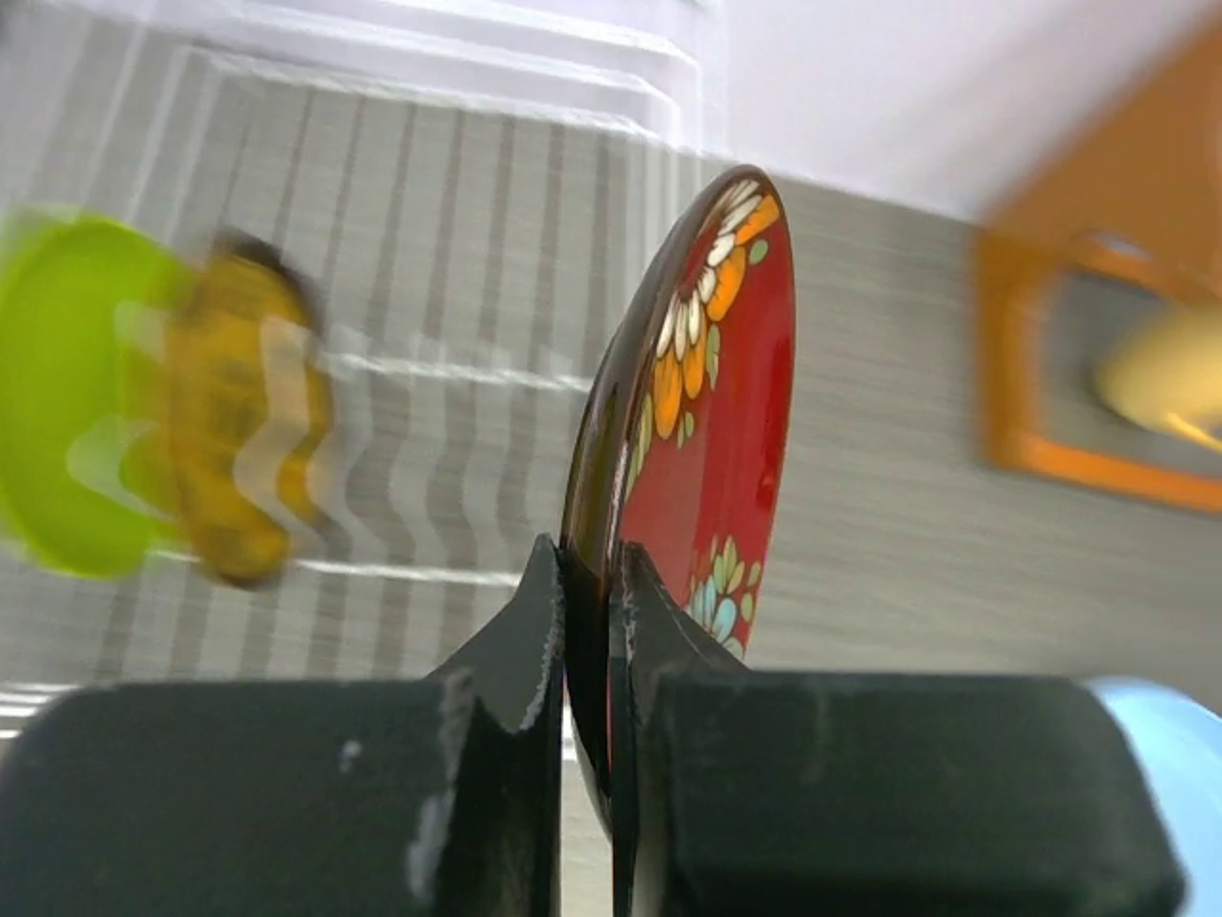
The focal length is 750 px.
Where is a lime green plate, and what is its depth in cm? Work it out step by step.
Pixel: (69, 276)
Endpoints: (66, 572), (92, 216)
Apparent size = √((92 - 66)² + (572 - 216)²) = 357 px
True size ≈ 14.3 cm
Depth = focal length · true size / apparent size = 750 · 14.3 / 357 = 30.0 cm
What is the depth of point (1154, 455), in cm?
50.1
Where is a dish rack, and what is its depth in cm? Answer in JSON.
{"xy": [472, 167], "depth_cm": 47.0}
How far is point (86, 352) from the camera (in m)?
0.307
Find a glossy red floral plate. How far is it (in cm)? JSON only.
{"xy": [684, 425], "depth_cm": 18.3}
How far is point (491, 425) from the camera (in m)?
0.419
